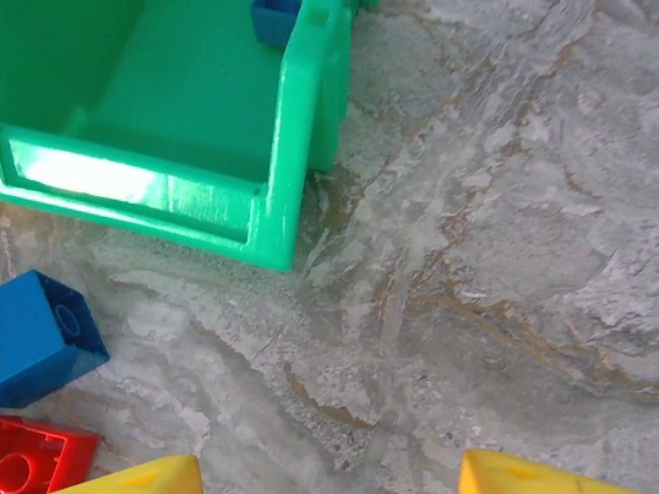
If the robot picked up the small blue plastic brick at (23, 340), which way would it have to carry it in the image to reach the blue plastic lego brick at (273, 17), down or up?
Up
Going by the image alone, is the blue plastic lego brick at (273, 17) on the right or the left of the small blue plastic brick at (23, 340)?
Right
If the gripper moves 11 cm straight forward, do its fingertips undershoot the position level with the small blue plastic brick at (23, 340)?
No
